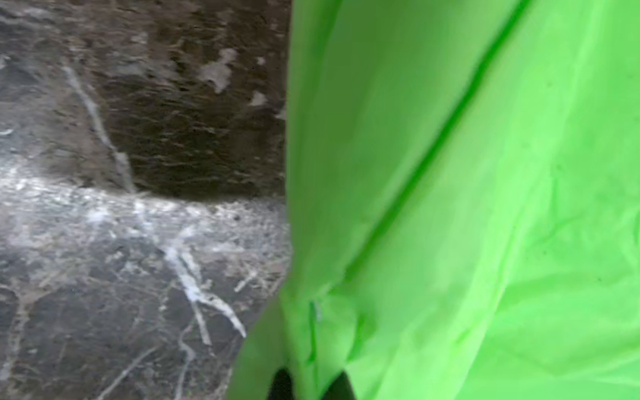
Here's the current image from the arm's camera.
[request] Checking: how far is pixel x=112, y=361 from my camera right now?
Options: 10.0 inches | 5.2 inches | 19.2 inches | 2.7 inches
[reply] 10.0 inches
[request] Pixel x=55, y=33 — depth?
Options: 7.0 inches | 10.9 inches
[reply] 7.0 inches
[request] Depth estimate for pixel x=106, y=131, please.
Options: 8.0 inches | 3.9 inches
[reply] 8.0 inches
